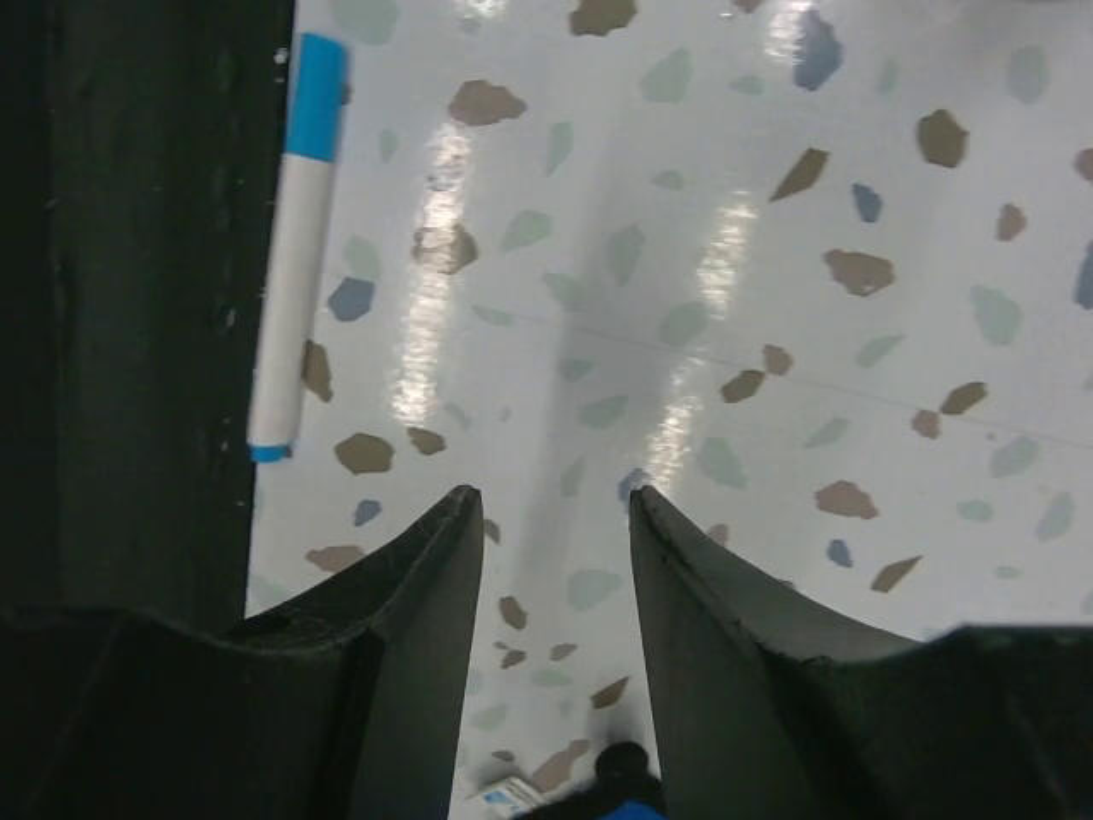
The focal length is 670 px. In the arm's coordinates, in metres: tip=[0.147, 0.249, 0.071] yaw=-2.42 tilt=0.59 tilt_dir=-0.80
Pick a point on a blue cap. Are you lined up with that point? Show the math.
Blue cap: pixel (320, 76)
Going straight down, the gripper lands at: (562, 420)
Gap right in the picture ≈ -0.064 m
Gap up in the picture ≈ 0.097 m
Picture right, in the arm's axes = (cos(yaw), sin(yaw)) = (cos(-2.42), sin(-2.42)) = (-0.751, -0.661)
Picture up, in the arm's axes = (-sin(yaw), cos(yaw)) = (0.661, -0.751)
Move = gap right × picture right + gap up × picture up = -0.064 × (-0.751, -0.661) + 0.097 × (0.661, -0.751) = (0.112, -0.031) m
Goal = tip + move = (0.147, 0.249) + (0.112, -0.031) = (0.259, 0.218) m
Distance to move = √(0.112² + (-0.031)²) = 0.116 m
Lined up (within 0.02 m)? 0.116 ≥ 0.02, so no
